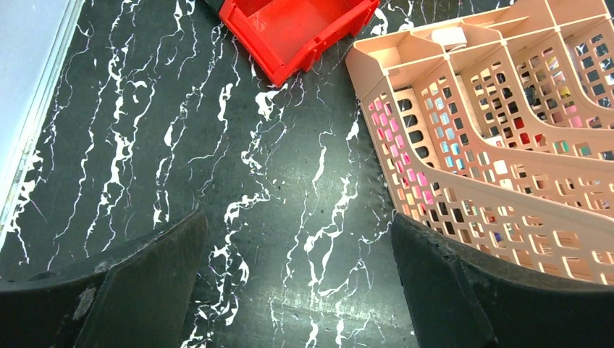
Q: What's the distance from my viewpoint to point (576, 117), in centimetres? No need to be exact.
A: Somewhere near 37 centimetres.
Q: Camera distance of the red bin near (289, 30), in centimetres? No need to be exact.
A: About 43 centimetres.
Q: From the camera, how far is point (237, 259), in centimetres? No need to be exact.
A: About 39 centimetres.
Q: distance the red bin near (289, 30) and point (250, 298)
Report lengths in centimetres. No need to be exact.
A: Just about 36 centimetres.
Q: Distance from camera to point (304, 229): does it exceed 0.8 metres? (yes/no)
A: No.
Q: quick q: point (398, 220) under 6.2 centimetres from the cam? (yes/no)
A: No.
